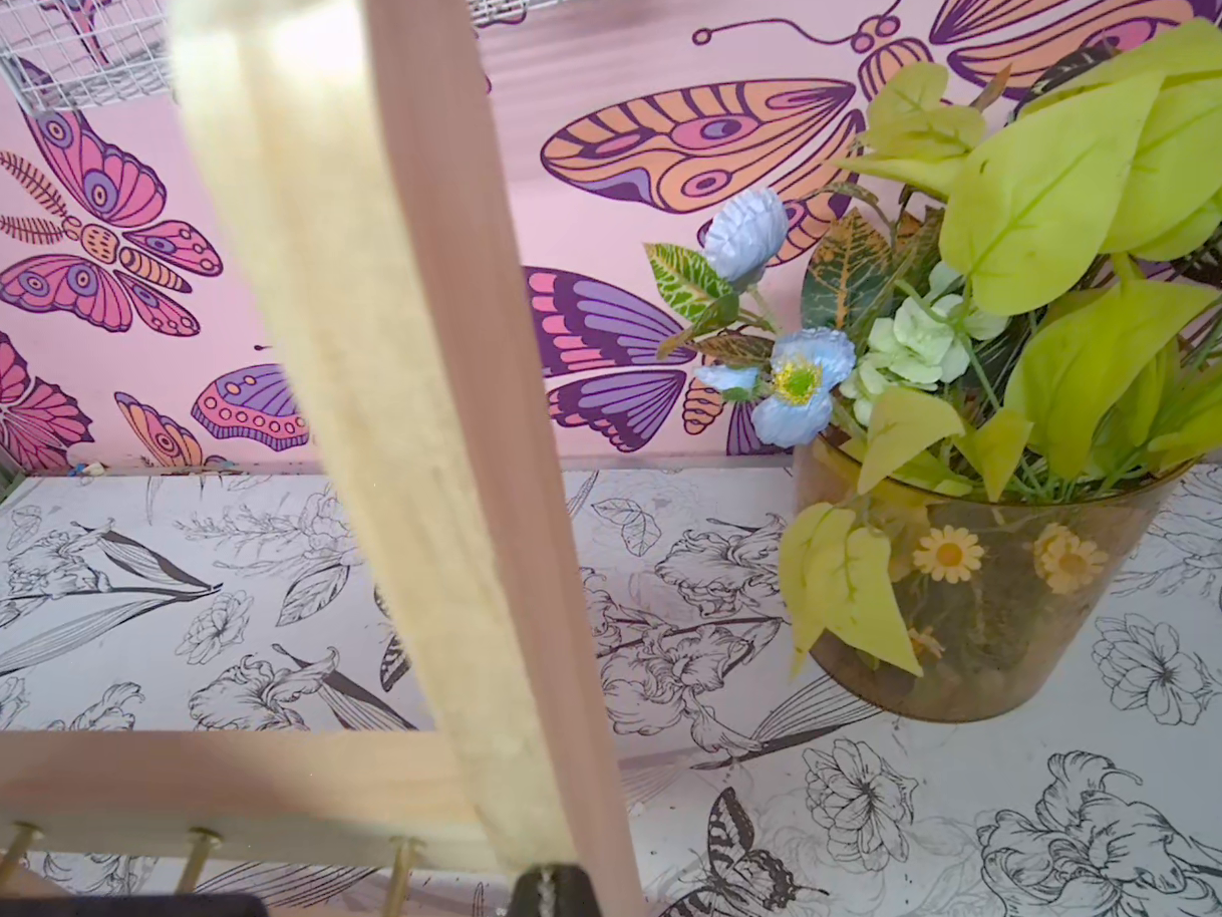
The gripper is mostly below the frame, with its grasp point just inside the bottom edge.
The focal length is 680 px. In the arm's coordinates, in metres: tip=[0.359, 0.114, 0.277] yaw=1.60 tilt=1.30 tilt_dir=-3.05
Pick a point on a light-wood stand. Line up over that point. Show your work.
Light-wood stand: pixel (321, 34)
Where the gripper would land: (552, 913)
Gap right in the picture: about 0.007 m (measured in the arm's xy plane; from this camera angle, the point appears left of the landing spot)
Gap up in the picture: about 0.008 m
Picture right, in the arm's axes = (cos(yaw), sin(yaw)) = (cos(1.60), sin(1.60)) = (-0.029, 1.000)
Picture up, in the arm's axes = (-sin(yaw), cos(yaw)) = (-1.000, -0.029)
Move = gap right * picture right + gap up * picture up = 0.007 * (-0.029, 1.000) + 0.008 * (-1.000, -0.029) = (-0.008, 0.007) m
New position = tip + move = (0.359, 0.114) + (-0.008, 0.007) = (0.351, 0.121) m
Length of the move = sqrt((-0.008)^2 + 0.007^2) = 0.011 m
Lined up to begin with (within 0.02 m)? 0.011 < 0.02, so yes
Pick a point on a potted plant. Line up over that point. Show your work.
Potted plant: pixel (1111, 290)
Where the gripper would land: (552, 913)
Gap right in the picture: about 0.206 m
Gap up in the picture: about 0.215 m
Picture right, in the arm's axes = (cos(yaw), sin(yaw)) = (cos(1.60), sin(1.60)) = (-0.029, 1.000)
Picture up, in the arm's axes = (-sin(yaw), cos(yaw)) = (-1.000, -0.029)
Move = gap right * picture right + gap up * picture up = 0.206 * (-0.029, 1.000) + 0.215 * (-1.000, -0.029) = (-0.221, 0.200) m
New position = tip + move = (0.359, 0.114) + (-0.221, 0.200) = (0.138, 0.314) m
Length of the move = sqrt((-0.221)^2 + 0.200^2) = 0.298 m
Lined up to begin with (within 0.02 m)? 0.298 >= 0.02, so no
